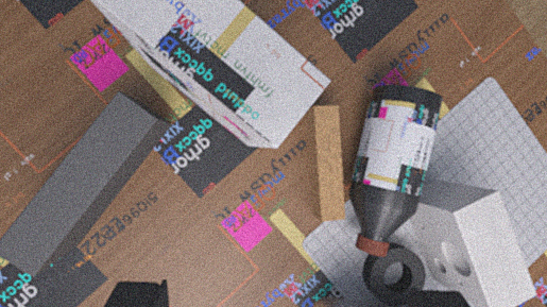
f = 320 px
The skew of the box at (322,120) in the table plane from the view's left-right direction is 86 degrees.
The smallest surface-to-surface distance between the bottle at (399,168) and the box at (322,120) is 0.6 centimeters.
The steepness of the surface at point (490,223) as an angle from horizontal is 0 degrees.
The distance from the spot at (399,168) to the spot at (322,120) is 8.2 centimeters.
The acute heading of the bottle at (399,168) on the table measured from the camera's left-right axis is 77 degrees.
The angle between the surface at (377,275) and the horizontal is 1 degree.
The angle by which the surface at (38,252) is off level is 0 degrees.
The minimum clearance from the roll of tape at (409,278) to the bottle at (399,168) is 1.1 centimeters.
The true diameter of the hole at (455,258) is 3.4 centimeters.
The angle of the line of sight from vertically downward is 9 degrees.
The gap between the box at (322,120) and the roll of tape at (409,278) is 6.0 centimeters.
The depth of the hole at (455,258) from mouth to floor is 0.5 centimeters.
